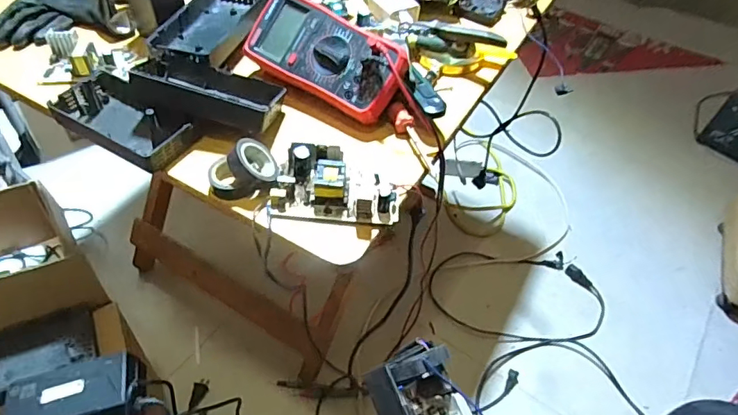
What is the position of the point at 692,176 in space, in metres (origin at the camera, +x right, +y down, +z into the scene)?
(0.820, -0.077, 1.342)

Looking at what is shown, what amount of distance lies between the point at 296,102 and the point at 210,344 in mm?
590

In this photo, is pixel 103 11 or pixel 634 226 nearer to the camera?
pixel 103 11

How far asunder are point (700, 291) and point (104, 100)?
119.7 centimetres

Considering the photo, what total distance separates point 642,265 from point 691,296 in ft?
0.362

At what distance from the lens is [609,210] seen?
125.0cm

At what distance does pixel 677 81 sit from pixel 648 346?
3.581ft

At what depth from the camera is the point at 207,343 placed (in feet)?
3.081

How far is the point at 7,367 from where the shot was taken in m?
0.602

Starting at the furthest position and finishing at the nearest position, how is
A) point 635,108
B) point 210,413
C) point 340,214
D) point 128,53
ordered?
point 635,108 > point 210,413 > point 128,53 > point 340,214

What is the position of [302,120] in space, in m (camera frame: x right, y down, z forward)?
(-0.077, -0.097, 0.550)

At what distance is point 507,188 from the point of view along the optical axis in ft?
4.166

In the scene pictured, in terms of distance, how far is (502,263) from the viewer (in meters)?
1.098

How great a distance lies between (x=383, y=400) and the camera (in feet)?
1.286

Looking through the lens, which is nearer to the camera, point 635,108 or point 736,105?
point 736,105

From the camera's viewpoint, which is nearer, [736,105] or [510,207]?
[510,207]

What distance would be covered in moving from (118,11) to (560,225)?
3.310 feet

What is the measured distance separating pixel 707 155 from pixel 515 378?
894mm

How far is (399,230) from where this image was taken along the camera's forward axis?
1.061 m

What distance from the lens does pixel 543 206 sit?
125.3 cm

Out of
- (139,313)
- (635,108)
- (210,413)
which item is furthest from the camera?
(635,108)

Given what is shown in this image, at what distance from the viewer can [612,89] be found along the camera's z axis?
5.158 ft

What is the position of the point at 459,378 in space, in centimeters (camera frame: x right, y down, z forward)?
(16.7, 32.2, 93.2)
